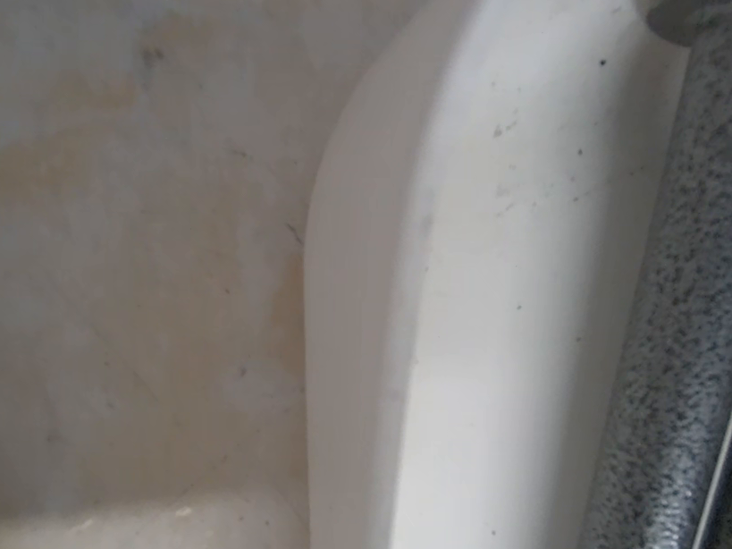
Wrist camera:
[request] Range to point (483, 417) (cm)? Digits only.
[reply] 13.4
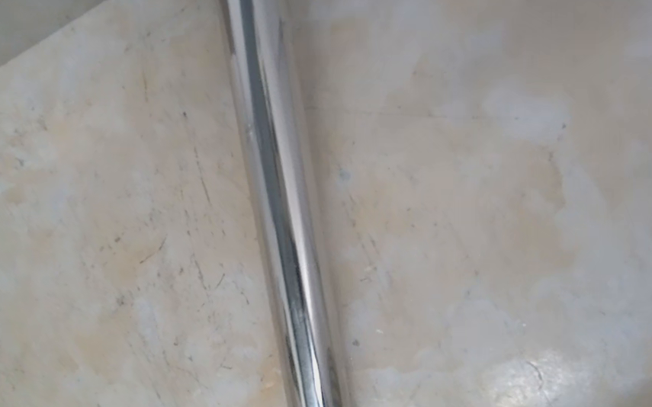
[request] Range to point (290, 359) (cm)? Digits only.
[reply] 17.0
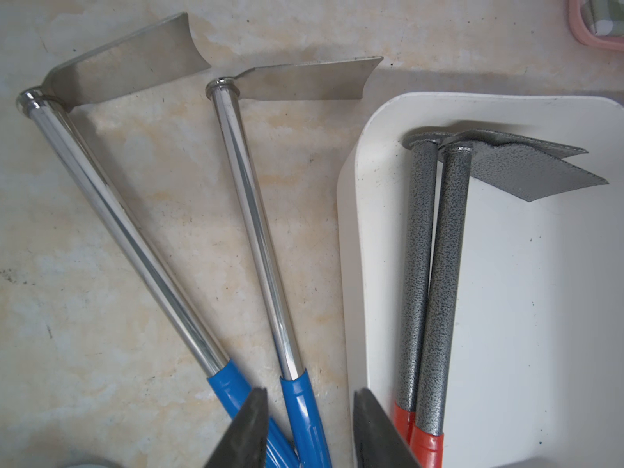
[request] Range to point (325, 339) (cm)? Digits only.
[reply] 25.0
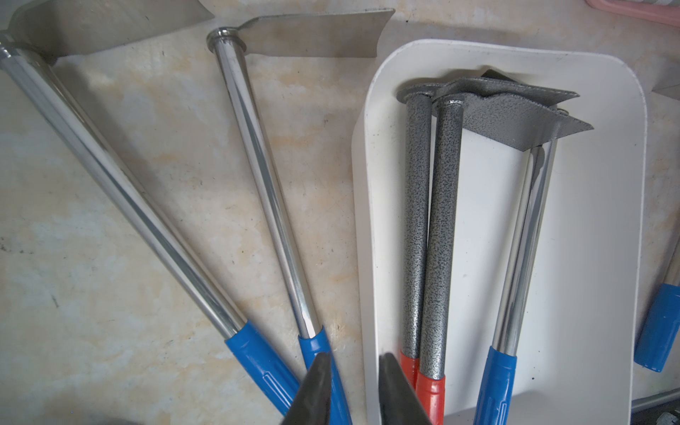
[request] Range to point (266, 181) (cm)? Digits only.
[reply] 19.3
